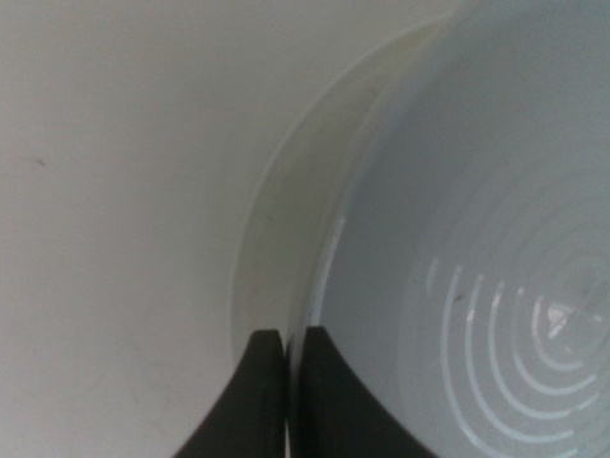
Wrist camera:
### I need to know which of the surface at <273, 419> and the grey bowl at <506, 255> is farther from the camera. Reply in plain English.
Depth comparison of the surface at <273, 419> and the grey bowl at <506, 255>: the farther is the grey bowl at <506, 255>.

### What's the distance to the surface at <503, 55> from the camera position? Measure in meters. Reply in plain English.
The depth of the surface at <503, 55> is 0.157 m.

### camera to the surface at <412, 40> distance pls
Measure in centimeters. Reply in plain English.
The surface at <412, 40> sits 19.7 cm from the camera.

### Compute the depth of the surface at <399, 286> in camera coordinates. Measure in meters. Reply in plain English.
The surface at <399, 286> is at a depth of 0.153 m.

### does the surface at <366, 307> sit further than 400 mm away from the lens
no

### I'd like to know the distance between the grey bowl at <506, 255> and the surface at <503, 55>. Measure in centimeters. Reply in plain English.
The real-world distance between the grey bowl at <506, 255> and the surface at <503, 55> is approximately 5.4 cm.

